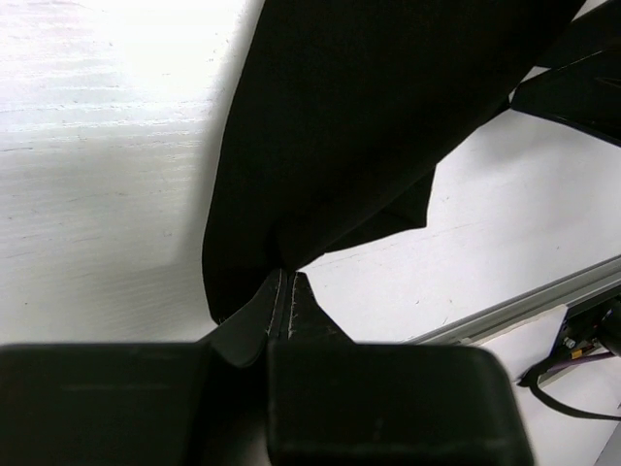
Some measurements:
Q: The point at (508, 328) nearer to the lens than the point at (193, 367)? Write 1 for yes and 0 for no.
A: 0
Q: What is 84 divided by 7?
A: 12
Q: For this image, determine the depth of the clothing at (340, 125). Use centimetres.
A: 18 centimetres
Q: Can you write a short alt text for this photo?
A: A dark gripper reaches toward a piece of black fabric on a white surface.
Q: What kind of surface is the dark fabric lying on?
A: It is lying on a white surface with a faint wood-grain texture.
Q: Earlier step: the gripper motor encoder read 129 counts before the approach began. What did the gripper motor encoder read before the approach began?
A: It read 129 counts.
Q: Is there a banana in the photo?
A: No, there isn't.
